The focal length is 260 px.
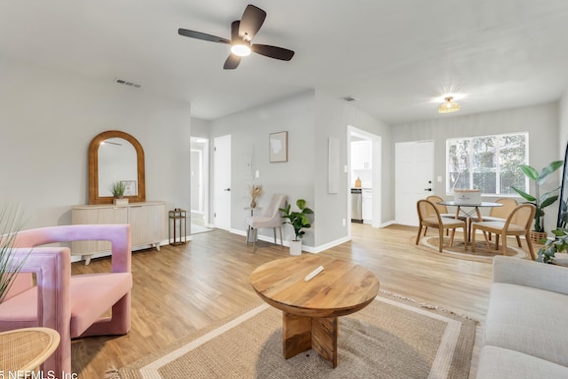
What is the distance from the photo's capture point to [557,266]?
1.58 m

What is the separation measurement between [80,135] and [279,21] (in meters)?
3.20

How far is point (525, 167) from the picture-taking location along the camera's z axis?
180 inches

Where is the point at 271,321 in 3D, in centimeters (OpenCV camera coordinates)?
(-10, 102, 204)

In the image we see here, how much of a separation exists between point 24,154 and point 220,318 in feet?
10.7

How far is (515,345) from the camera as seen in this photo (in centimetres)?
110

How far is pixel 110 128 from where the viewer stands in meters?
3.89

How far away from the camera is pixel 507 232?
3.61 meters

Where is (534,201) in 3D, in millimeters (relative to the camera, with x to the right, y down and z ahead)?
(4311, 198, 4485)

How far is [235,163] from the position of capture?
5.36 meters

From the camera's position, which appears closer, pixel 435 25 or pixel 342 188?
pixel 435 25

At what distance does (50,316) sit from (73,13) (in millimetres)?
2437

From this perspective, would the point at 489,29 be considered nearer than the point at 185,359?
No

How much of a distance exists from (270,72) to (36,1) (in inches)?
89.1

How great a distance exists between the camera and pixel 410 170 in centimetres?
639

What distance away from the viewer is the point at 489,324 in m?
1.27

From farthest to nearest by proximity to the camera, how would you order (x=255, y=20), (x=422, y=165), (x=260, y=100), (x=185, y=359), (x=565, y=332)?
(x=422, y=165) → (x=260, y=100) → (x=255, y=20) → (x=185, y=359) → (x=565, y=332)

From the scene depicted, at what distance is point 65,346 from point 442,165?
263 inches

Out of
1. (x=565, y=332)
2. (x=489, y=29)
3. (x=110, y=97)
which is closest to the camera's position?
(x=565, y=332)

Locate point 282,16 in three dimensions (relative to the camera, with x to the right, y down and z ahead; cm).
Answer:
(-2, -152, 224)

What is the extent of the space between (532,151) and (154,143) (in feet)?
22.8

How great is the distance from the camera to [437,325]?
1978 mm

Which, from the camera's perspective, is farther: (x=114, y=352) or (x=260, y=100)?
(x=260, y=100)
